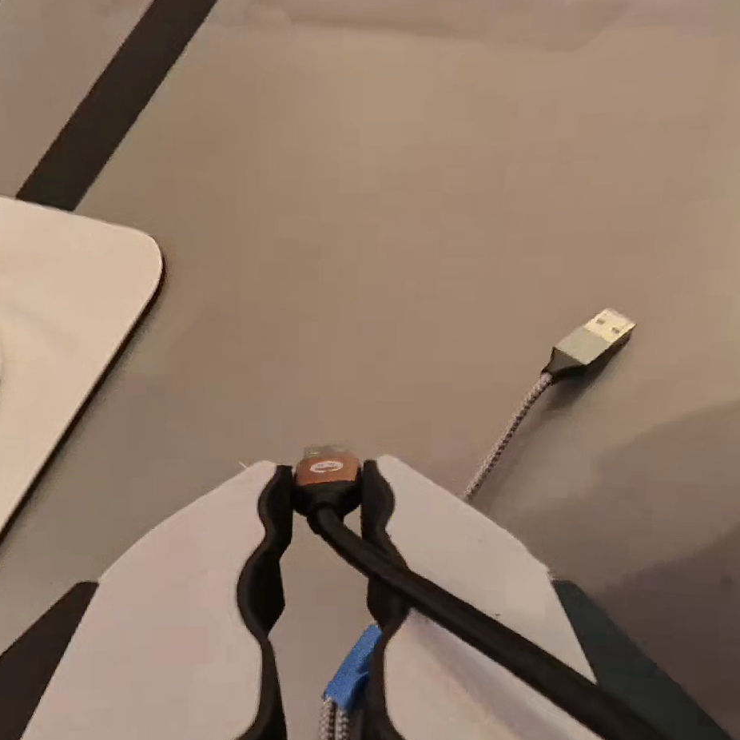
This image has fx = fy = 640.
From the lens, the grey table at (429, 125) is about 30.7 centimetres away.
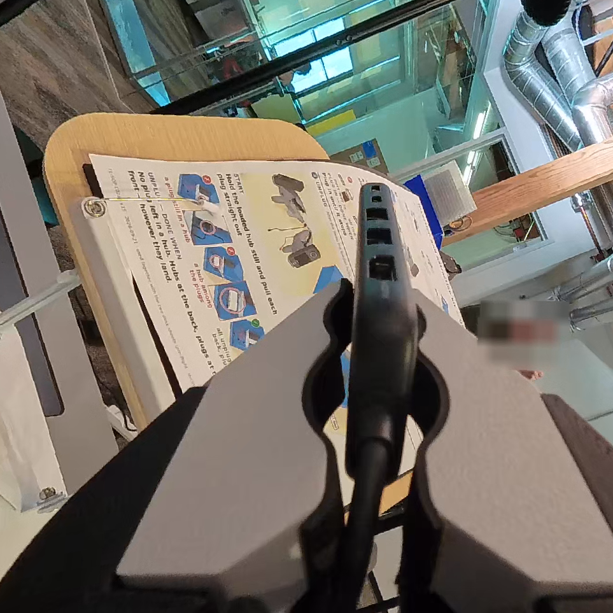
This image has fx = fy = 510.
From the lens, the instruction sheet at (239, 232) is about 40.7 centimetres away.
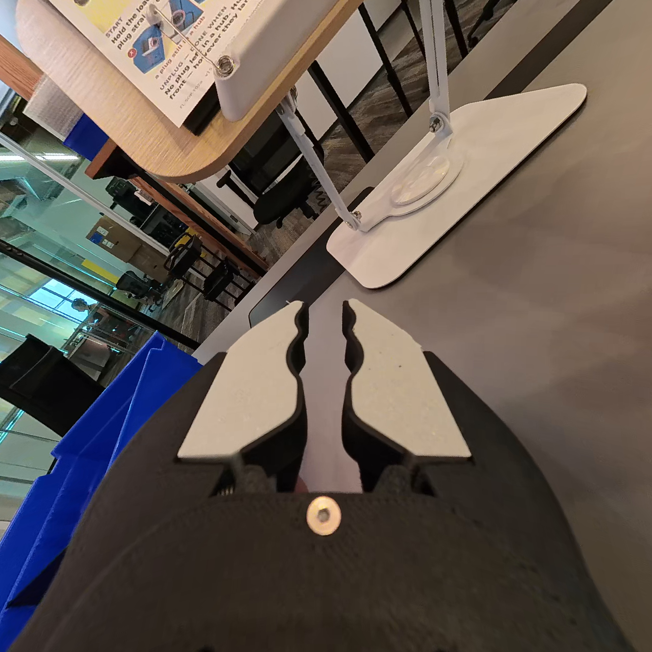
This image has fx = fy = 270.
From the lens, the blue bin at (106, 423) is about 32.2 centimetres away.
